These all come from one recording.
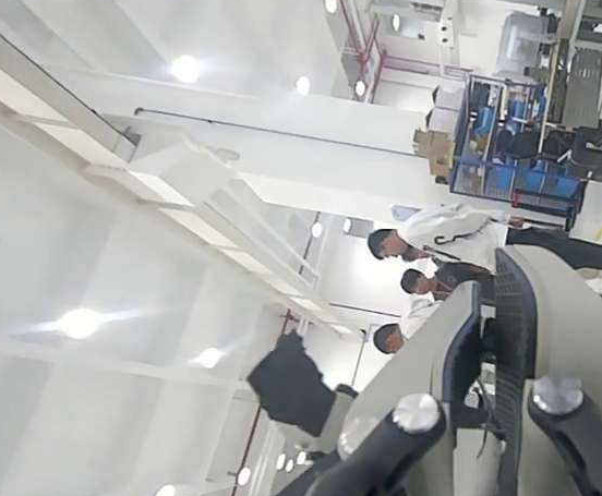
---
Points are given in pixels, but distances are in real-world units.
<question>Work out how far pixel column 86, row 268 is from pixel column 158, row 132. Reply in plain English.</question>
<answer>Going straight from pixel column 86, row 268 to pixel column 158, row 132 covers 2.03 m.</answer>
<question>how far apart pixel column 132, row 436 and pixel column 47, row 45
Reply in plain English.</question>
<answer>The actual distance between pixel column 132, row 436 and pixel column 47, row 45 is close to 4.75 m.</answer>
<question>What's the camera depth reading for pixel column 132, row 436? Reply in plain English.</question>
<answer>In camera coordinates, pixel column 132, row 436 has a depth of 7.54 m.</answer>
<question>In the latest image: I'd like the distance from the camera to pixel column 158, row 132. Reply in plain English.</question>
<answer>Pixel column 158, row 132 is at a depth of 6.37 m.</answer>
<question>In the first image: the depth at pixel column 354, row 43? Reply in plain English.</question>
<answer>From the lens, pixel column 354, row 43 is about 8.74 m away.</answer>
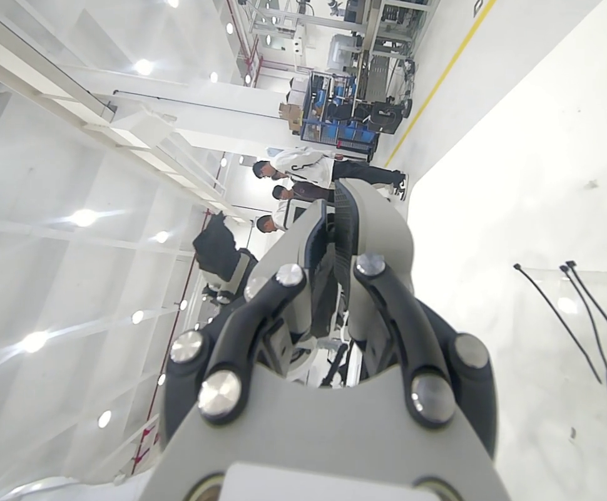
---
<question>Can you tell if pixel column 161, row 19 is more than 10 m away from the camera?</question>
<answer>no</answer>
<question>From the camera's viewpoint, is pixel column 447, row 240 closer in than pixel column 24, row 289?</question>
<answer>yes</answer>
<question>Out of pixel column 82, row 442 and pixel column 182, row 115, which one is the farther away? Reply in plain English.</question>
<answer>Between pixel column 82, row 442 and pixel column 182, row 115, the greater distance from the camera belongs to pixel column 82, row 442.</answer>
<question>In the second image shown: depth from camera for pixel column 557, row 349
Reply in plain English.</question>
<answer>The distance from the camera to pixel column 557, row 349 is 0.25 m.</answer>
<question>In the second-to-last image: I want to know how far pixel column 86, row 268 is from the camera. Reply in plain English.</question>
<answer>From the look of it, pixel column 86, row 268 is 7.28 m from the camera.</answer>
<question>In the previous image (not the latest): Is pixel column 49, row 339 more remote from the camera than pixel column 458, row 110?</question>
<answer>yes</answer>
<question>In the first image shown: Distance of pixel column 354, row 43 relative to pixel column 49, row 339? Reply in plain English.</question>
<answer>The segment joining pixel column 49, row 339 and pixel column 354, row 43 has a length of 6.12 m.</answer>
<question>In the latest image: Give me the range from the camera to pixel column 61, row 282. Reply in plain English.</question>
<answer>Pixel column 61, row 282 has a depth from the camera of 6.20 m.</answer>
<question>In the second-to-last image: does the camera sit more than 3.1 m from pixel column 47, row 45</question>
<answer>yes</answer>
